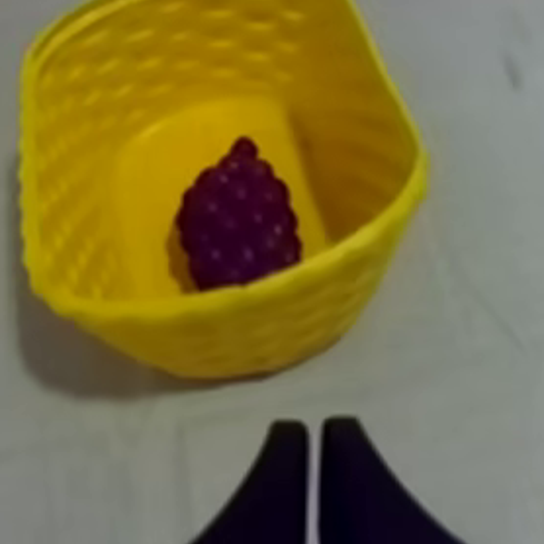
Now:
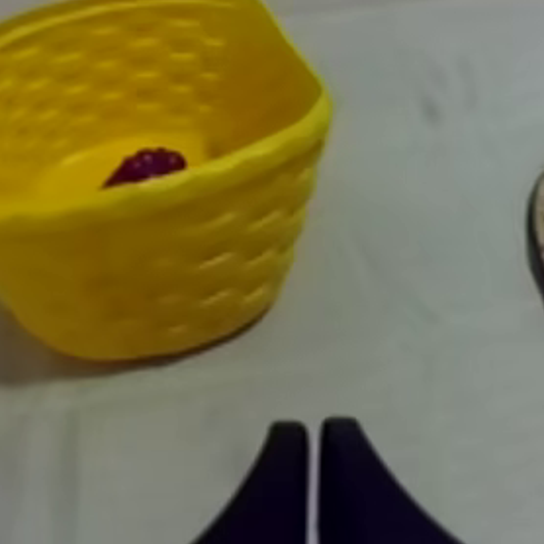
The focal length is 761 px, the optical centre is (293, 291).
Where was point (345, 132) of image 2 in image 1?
[425, 96]
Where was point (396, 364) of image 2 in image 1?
[472, 382]
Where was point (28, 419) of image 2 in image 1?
[140, 434]
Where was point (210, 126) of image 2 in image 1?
[291, 91]
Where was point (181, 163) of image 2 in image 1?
[268, 175]
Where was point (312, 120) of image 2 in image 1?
[409, 194]
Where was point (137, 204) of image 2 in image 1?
[245, 303]
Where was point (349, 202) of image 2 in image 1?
[430, 189]
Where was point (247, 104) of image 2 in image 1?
[330, 91]
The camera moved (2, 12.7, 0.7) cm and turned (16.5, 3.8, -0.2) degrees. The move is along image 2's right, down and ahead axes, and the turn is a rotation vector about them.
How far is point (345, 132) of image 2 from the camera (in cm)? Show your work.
Match in image 1: (425, 96)
Lens distortion: too large to triangulate
Depth by eye ≈ 52.2 cm
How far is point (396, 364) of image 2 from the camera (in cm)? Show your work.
Match in image 1: (472, 382)
Lens distortion: small
Without the rotation = (472, 382) rotated by (-16.5, -3.8, 0.2) degrees = (431, 617)
Shift in y = 617 - 364 = 253 px
Pixels from centre = 617 - 291 = 326 px
Depth = (focal length · move down - pixels from centre · move ahead) / shift = (761 · 12.7 - 326 · 0.7) / 253 = (9664.7 - 228.2) / 253 = 9436.5 / 253 = 37.3 cm
